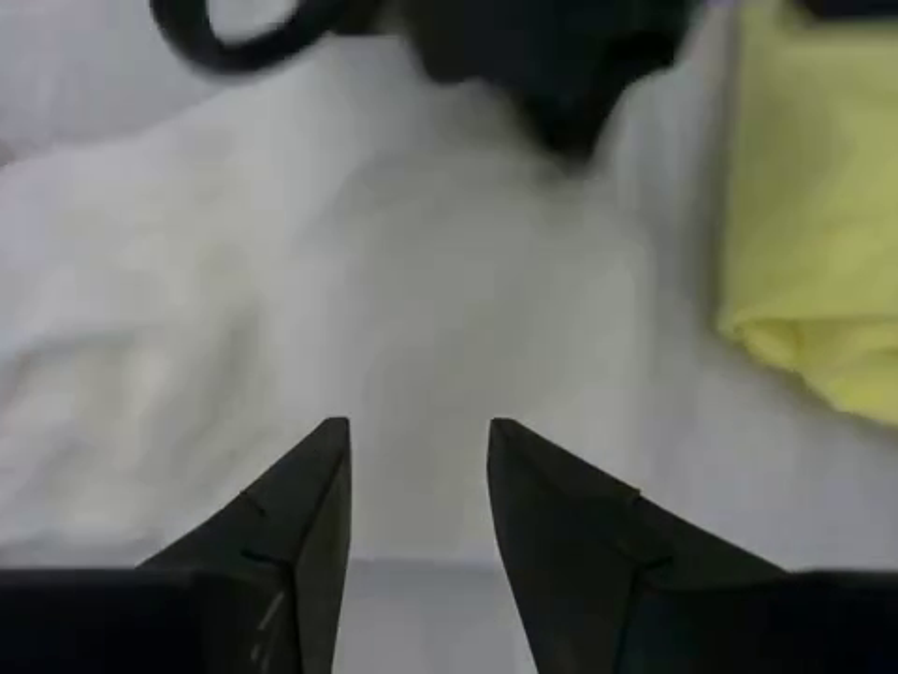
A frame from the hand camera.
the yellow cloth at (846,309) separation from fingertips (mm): 186
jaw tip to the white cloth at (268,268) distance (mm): 186
